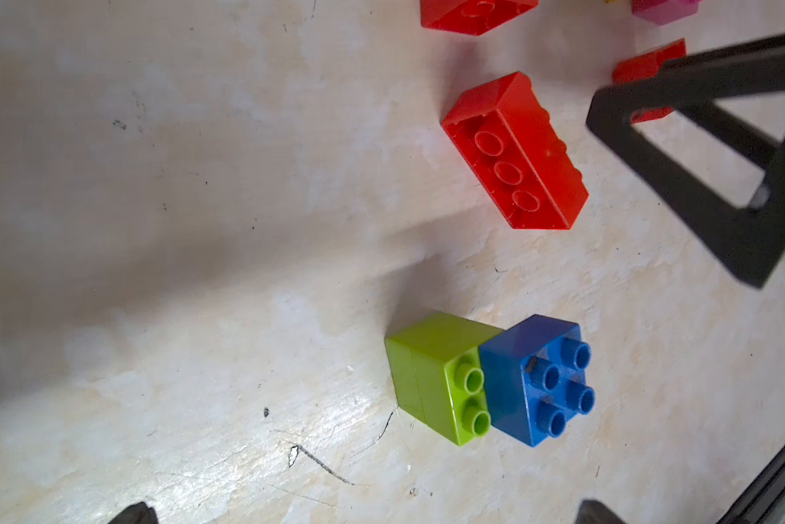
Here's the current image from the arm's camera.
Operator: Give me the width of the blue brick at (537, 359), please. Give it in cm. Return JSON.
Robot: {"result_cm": 3.6}
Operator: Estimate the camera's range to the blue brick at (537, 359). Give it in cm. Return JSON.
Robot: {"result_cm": 14.3}
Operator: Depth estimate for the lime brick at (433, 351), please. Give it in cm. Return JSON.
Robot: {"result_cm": 16.1}
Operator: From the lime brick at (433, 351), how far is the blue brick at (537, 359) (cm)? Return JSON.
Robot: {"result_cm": 3.6}
